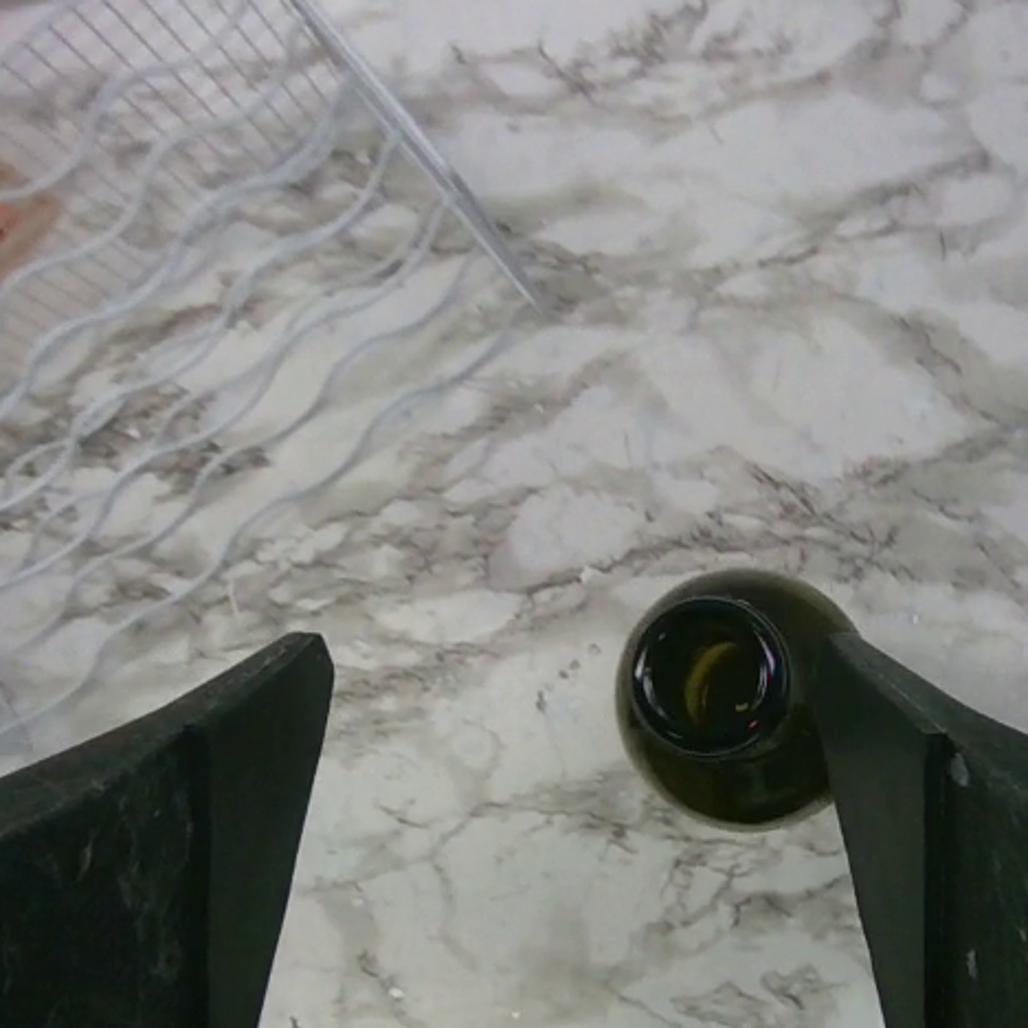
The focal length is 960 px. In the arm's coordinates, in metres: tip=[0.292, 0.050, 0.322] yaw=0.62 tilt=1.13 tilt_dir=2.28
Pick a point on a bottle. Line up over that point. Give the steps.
Bottle: at (717, 723)
Spot straight below the gripper: (663, 700)
Gap right in the image ≈ 0.014 m
Gap up in the image ≈ -0.006 m
Image right, in the arm's axes = (cos(yaw), sin(yaw)) = (cos(0.62), sin(0.62)) = (0.814, 0.581)
Image up, in the arm's axes = (-sin(yaw), cos(yaw)) = (-0.581, 0.814)
Move = gap right × image right + gap up × image up = 0.014 × (0.814, 0.581) + (-0.006) × (-0.581, 0.814) = (0.015, 0.003) m
Goal = tip + move = (0.292, 0.050) + (0.015, 0.003) = (0.307, 0.053) m
Length of the move = √(0.015² + 0.003²) = 0.015 m
Lined up to begin with (within 0.02 m)? 0.015 < 0.02, so yes
